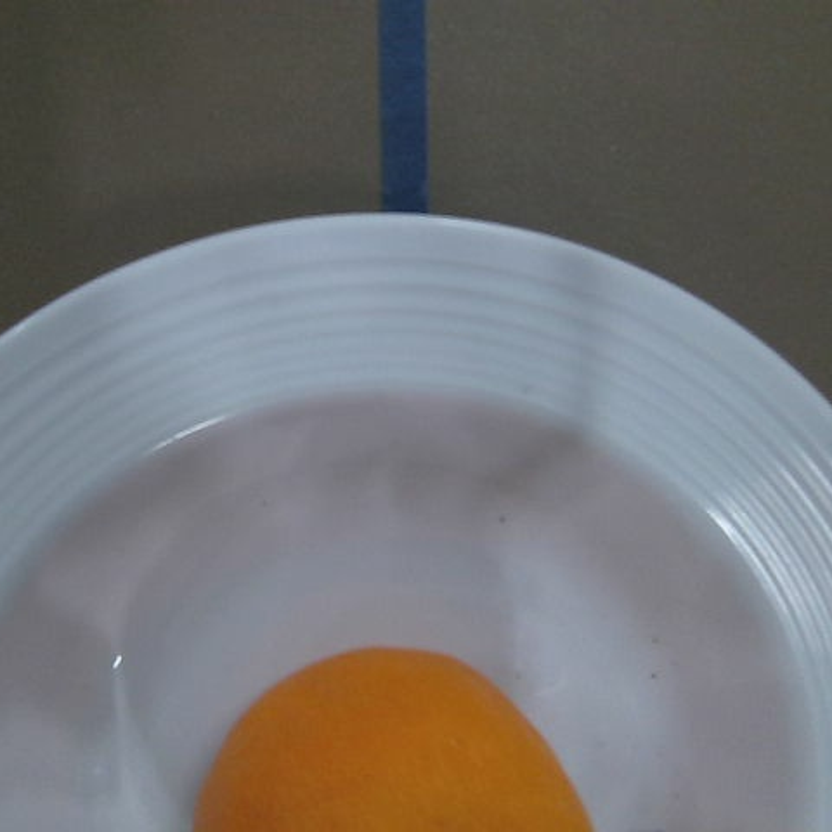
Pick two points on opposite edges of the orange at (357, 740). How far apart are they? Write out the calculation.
Physical span ≈ 6.0 cm
Opposite edges: (226, 740), (543, 740)
Apparent span = 543 - 226 = 317 px
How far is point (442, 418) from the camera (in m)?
0.147
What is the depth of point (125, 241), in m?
0.168
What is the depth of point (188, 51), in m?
0.167
